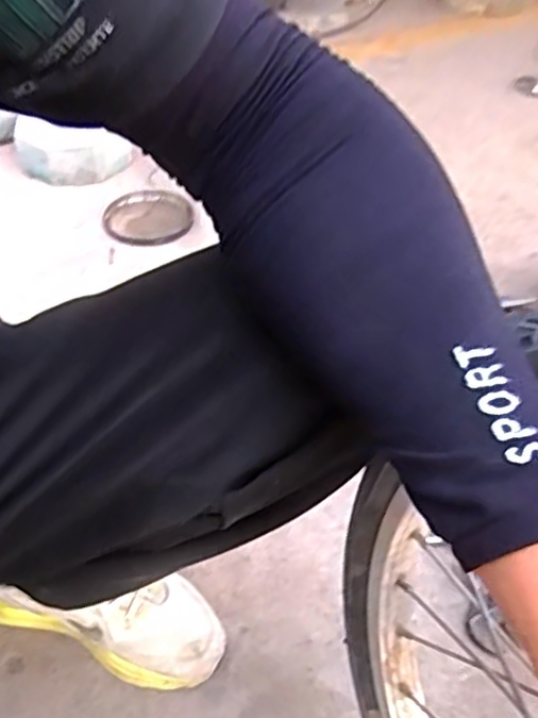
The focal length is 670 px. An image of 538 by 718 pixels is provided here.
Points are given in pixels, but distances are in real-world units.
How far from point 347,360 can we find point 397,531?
191mm

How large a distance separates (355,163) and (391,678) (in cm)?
34.9

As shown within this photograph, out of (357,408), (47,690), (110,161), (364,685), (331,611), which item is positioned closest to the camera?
(357,408)

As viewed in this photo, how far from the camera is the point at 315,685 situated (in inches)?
22.98

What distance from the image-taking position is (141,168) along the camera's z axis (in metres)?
1.245

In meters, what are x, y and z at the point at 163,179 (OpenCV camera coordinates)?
(-0.186, -0.296, 1.217)

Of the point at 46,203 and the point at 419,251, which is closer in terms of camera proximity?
the point at 419,251

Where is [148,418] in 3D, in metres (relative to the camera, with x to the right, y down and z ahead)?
(-0.067, 0.033, 0.366)

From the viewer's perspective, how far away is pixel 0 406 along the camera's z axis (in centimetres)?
41.7

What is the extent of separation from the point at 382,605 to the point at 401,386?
0.248m

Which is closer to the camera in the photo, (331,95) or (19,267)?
(331,95)

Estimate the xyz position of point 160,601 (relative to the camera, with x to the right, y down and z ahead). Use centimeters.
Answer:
(-9.7, 21.7, 57.0)

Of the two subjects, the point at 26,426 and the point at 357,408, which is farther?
the point at 26,426

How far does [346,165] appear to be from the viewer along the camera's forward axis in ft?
0.934

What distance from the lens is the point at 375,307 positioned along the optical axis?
0.269m

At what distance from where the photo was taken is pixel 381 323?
10.43 inches

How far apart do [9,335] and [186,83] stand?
23.2cm

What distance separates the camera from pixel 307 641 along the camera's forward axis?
616 millimetres

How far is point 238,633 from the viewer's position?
61.4 cm

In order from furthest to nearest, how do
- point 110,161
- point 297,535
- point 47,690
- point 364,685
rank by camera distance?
point 110,161, point 297,535, point 47,690, point 364,685

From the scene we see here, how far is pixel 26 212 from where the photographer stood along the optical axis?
1.260m

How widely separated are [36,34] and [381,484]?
29.3 centimetres

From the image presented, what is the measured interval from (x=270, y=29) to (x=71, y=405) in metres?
0.220
